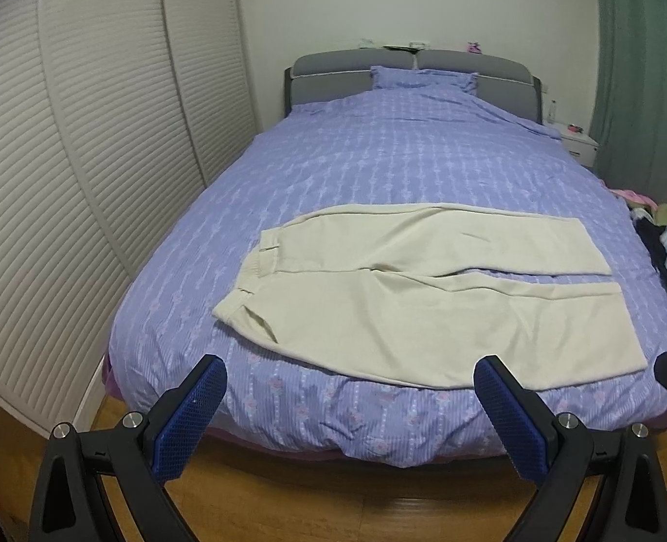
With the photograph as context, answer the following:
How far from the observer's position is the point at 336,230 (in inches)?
28.27

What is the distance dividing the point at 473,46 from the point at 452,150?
1478 millimetres

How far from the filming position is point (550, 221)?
69.5 cm

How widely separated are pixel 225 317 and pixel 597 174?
8.803 feet

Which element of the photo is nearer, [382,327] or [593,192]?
[382,327]

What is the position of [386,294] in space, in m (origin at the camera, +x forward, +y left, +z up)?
(0.588, -0.104, -0.046)

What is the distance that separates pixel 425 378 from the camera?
1.541 ft

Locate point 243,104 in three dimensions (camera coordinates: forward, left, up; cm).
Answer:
(222.2, 78.8, 143.1)

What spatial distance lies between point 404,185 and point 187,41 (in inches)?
69.15

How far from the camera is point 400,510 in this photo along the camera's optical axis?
67.3cm

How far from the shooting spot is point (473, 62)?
1571 mm

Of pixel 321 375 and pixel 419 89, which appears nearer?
pixel 321 375

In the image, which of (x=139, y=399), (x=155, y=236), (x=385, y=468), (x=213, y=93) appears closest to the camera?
(x=139, y=399)

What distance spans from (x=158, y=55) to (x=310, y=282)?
168.4cm

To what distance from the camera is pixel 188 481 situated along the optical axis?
2.522ft

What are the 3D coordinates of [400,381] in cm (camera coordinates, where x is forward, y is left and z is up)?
(47.4, -11.2, -18.7)

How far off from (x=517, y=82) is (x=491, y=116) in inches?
22.75

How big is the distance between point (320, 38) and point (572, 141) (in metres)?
2.156

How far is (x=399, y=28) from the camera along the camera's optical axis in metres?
1.685

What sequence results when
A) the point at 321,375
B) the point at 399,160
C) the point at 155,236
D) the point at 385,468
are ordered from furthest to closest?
the point at 155,236, the point at 399,160, the point at 385,468, the point at 321,375

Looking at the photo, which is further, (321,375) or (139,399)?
(139,399)

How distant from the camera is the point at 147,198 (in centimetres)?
139.4

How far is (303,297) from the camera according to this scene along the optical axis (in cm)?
59.8
